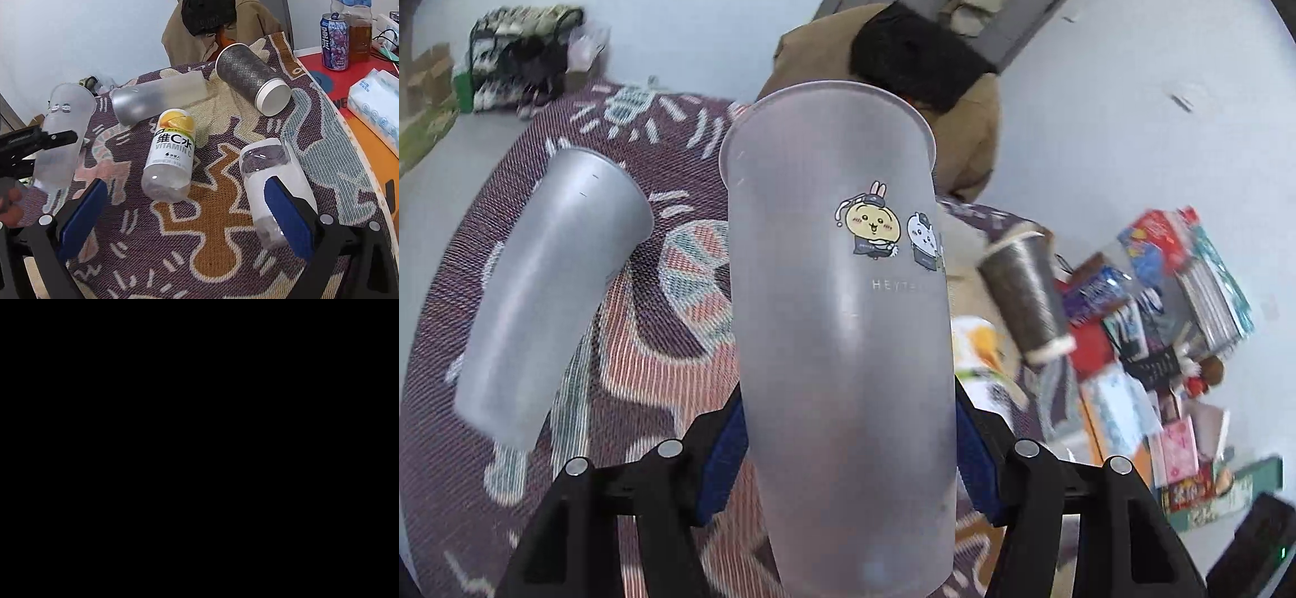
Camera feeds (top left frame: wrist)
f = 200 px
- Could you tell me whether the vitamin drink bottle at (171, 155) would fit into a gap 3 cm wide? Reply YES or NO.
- NO
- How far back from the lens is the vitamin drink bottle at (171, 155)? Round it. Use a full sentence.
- From the viewpoint of this photo, the vitamin drink bottle at (171, 155) is 25 cm away.
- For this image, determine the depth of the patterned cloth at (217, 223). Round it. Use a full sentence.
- From where the picture was taken, the patterned cloth at (217, 223) is about 22 cm away.
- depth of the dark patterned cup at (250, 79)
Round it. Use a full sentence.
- The distance from the camera to the dark patterned cup at (250, 79) comes out to 30 cm.
